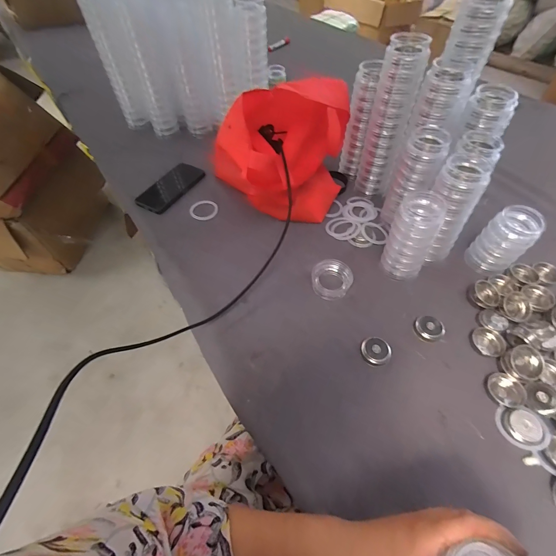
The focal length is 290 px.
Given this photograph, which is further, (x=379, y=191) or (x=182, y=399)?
(x=182, y=399)

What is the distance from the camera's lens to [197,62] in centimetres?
69.3

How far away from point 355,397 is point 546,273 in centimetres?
42.6

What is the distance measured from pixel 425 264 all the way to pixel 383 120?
27.6 cm

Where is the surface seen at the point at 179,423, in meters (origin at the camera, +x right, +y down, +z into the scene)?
(-0.374, 0.553, 1.110)

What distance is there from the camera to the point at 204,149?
33.10 inches

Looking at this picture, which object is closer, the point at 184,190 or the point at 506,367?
the point at 506,367

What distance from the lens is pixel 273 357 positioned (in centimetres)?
44.4

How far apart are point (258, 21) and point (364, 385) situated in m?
0.756

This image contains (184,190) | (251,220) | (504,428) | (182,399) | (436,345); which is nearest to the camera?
(504,428)

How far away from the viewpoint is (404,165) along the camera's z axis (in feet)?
1.652

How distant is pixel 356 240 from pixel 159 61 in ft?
2.071

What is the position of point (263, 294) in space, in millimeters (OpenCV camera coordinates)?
(-25, 28, 500)

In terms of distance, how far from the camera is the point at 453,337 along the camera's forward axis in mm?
457

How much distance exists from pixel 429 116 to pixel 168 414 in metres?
1.205

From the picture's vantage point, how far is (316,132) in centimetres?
51.6

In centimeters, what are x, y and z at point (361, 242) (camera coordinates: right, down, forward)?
(16.5, -6.9, 57.7)

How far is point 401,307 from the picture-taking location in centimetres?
49.0

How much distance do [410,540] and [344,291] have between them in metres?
0.318

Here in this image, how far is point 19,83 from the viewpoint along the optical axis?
1.297 metres

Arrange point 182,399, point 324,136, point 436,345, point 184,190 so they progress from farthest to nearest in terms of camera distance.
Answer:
point 182,399 → point 184,190 → point 324,136 → point 436,345

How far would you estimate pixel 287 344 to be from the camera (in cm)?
45.6
